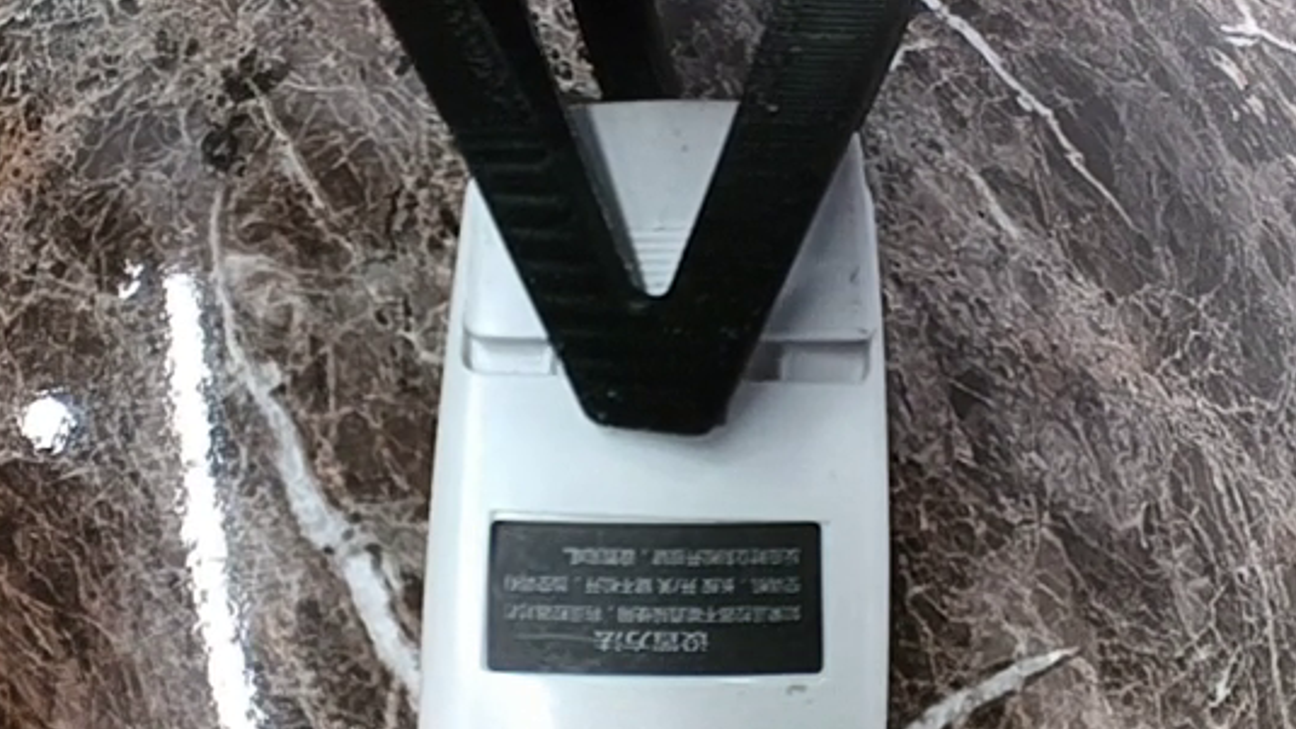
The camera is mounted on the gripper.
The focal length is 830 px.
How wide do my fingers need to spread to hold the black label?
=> 1.6 centimeters
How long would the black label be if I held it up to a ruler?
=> 3.6 centimeters
